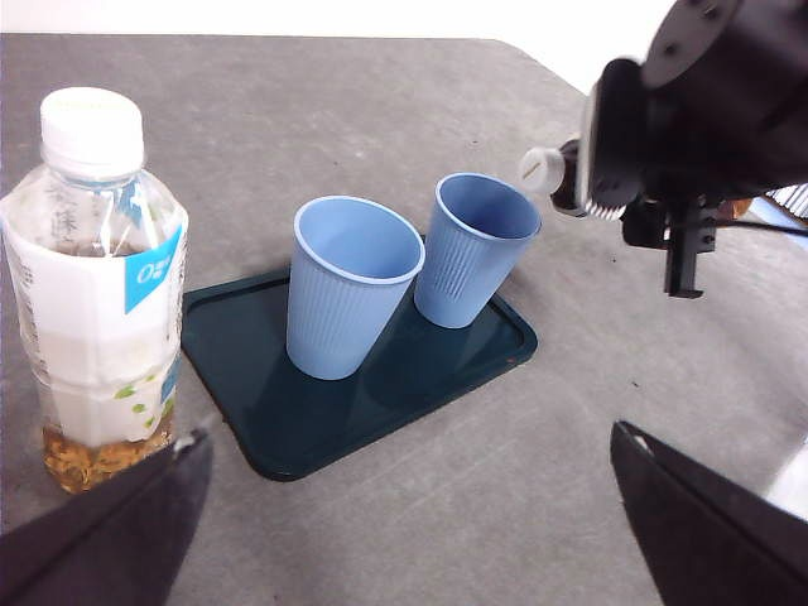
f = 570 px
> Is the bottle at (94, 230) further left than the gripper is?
Yes
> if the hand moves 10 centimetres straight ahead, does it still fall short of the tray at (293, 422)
Yes
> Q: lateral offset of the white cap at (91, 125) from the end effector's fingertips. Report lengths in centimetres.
Left 10.3 centimetres
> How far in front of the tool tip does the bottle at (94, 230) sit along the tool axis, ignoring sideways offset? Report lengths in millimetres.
Around 91 millimetres
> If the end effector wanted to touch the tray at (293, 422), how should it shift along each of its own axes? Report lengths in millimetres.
Left 78 millimetres, down 130 millimetres, forward 214 millimetres
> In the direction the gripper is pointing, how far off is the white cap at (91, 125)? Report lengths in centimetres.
Around 8.7 centimetres
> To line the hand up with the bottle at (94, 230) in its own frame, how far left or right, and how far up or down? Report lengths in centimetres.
Left 11.2 centimetres, up 2.5 centimetres
